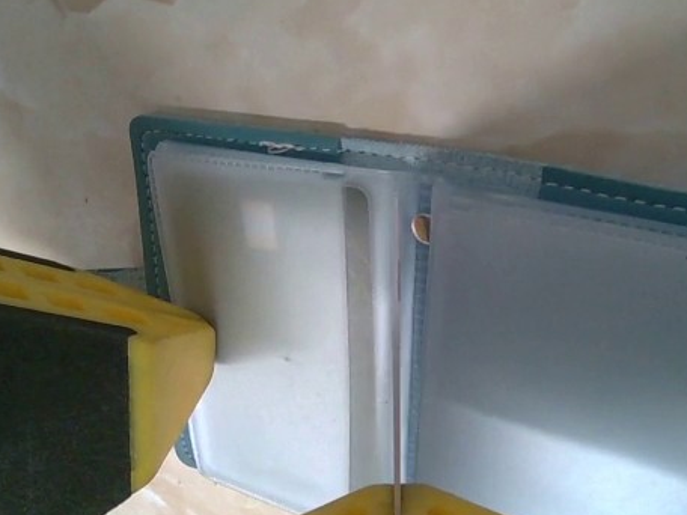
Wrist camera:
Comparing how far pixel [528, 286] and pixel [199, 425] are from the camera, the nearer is pixel [528, 286].
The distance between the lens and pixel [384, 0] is 11 centimetres.
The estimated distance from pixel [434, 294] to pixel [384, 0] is 6 centimetres.
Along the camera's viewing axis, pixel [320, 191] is 12 centimetres out.
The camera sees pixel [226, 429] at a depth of 16 centimetres.
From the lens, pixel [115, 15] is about 14 centimetres away.
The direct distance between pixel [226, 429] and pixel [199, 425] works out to 1 centimetre.
